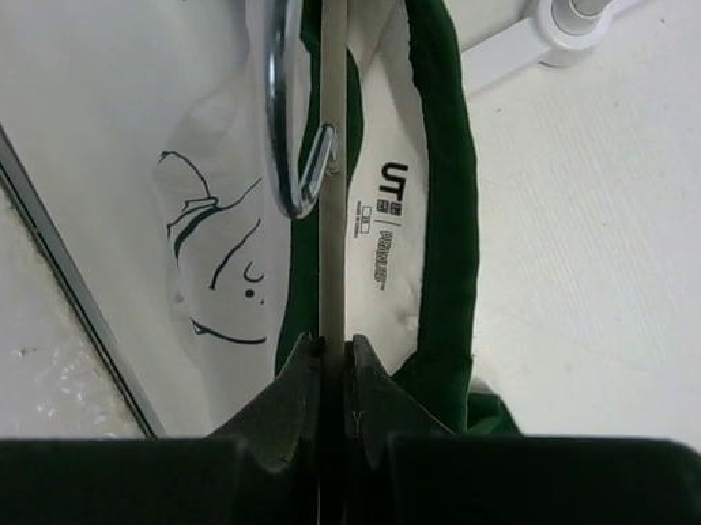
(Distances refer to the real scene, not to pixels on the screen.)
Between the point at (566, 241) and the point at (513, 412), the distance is 138 millimetres.
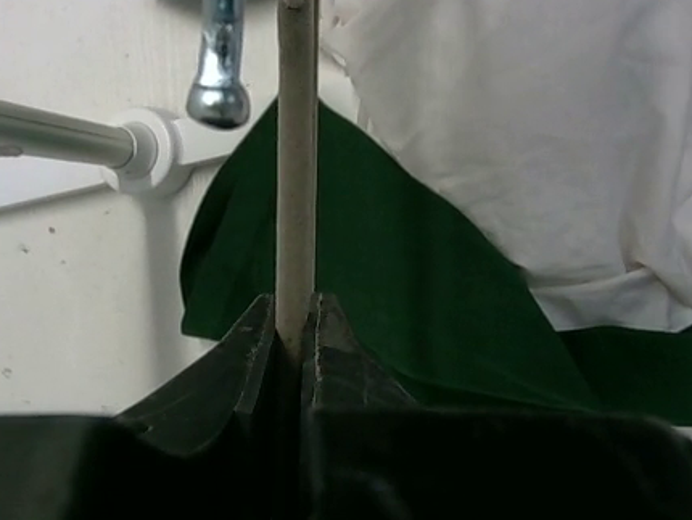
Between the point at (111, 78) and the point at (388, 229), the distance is 228 millimetres.
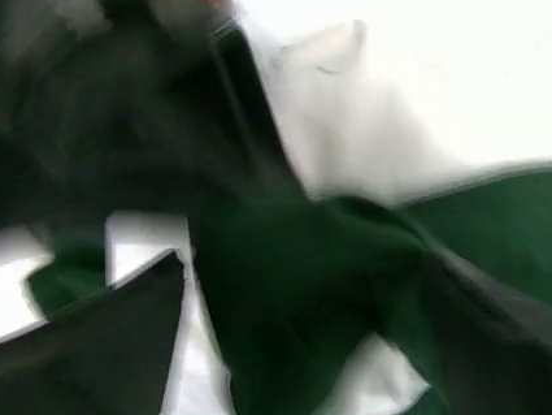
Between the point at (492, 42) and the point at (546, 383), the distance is 259 millimetres.
